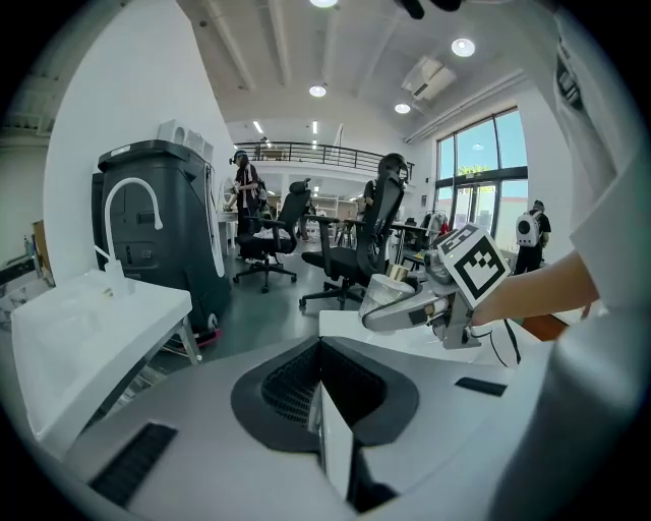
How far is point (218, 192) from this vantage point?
239.0 cm

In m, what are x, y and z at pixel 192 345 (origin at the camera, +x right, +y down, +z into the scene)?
(-0.388, 0.253, 0.344)

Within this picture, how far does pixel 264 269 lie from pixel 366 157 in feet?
18.53

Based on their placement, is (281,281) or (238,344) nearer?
(238,344)

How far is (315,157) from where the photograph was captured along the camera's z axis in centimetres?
491.9

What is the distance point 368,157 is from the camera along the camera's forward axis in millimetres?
4912

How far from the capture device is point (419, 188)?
15.995 feet

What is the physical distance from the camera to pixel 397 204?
0.99m

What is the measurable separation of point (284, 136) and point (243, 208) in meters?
4.89

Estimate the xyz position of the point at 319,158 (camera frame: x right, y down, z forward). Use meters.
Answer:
(-0.084, -3.738, 4.940)

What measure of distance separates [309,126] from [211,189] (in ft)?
18.91

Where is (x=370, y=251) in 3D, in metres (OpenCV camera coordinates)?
(0.299, -0.058, 0.918)

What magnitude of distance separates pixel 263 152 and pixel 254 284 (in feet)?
18.28

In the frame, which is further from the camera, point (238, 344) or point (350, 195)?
point (350, 195)

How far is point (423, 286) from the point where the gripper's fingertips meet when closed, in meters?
0.15

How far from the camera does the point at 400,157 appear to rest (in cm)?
72.9

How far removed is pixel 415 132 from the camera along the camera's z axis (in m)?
4.10

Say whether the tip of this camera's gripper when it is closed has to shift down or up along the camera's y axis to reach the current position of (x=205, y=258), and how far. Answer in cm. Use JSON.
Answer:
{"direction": "up", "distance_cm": 6.7}

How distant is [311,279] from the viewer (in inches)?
69.69

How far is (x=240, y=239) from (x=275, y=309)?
0.75 meters

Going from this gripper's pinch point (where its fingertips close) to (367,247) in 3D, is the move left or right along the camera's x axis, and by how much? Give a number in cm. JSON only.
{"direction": "right", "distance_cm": 25.8}

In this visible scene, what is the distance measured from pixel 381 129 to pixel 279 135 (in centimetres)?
383.8

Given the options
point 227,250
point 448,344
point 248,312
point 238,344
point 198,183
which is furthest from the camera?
point 227,250

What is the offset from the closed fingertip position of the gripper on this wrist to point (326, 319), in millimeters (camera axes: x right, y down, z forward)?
(1, 87, 249)

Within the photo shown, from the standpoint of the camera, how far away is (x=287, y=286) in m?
1.53

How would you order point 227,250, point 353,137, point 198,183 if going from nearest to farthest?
point 198,183 → point 227,250 → point 353,137

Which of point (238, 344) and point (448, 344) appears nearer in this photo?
point (448, 344)
